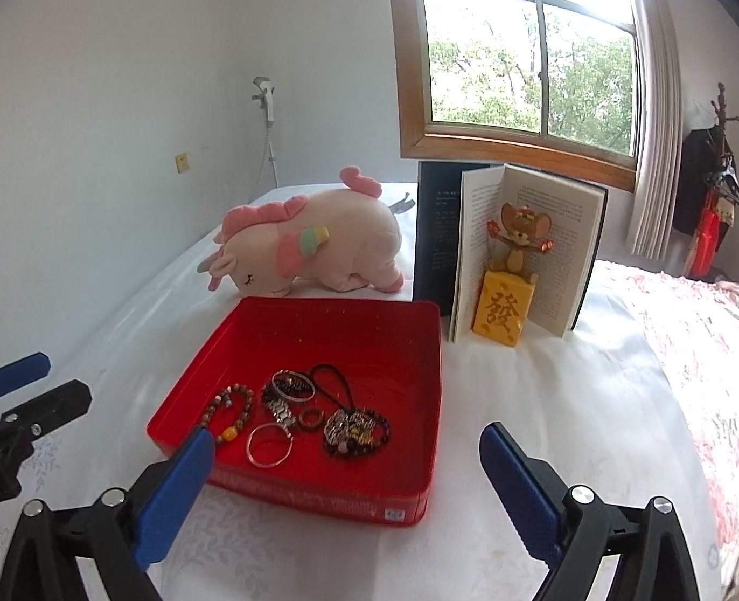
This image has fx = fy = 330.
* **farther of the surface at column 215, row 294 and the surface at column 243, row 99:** surface at column 243, row 99
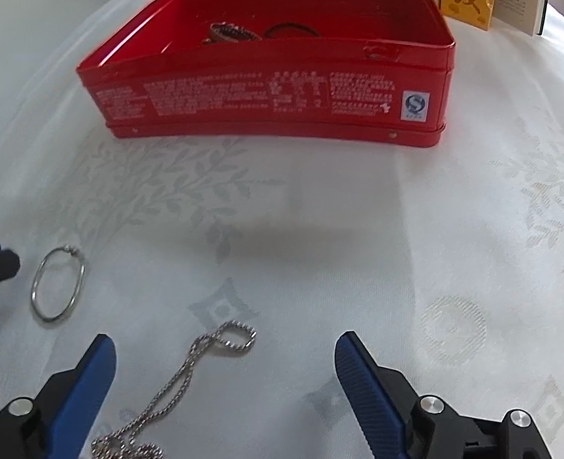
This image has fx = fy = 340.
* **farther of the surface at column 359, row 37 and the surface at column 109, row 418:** surface at column 359, row 37
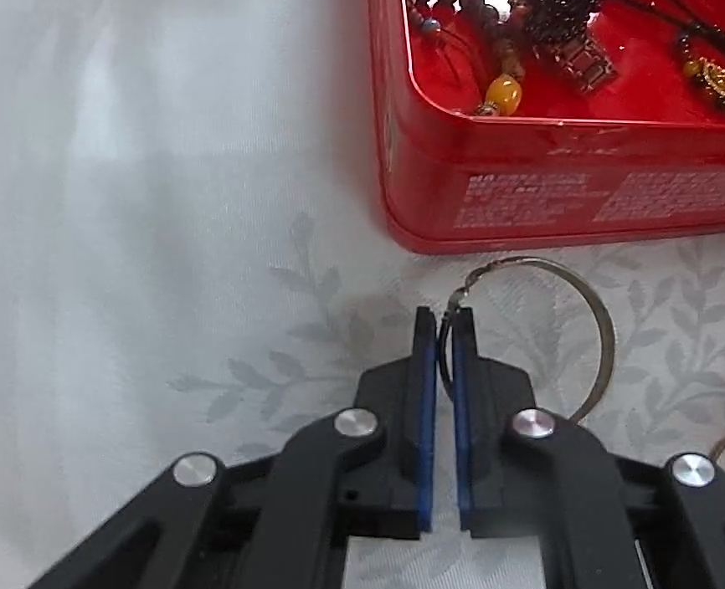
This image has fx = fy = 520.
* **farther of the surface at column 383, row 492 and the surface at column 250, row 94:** surface at column 250, row 94
